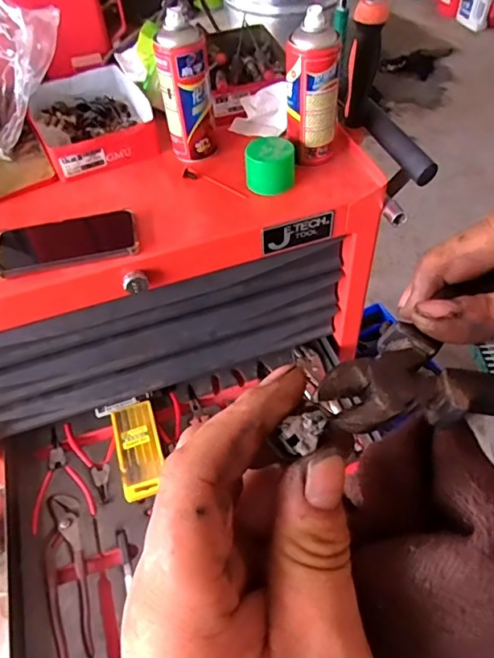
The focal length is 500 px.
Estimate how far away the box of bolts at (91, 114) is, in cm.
75.5
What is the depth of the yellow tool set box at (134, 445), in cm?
80.1
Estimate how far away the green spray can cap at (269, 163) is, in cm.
64.9
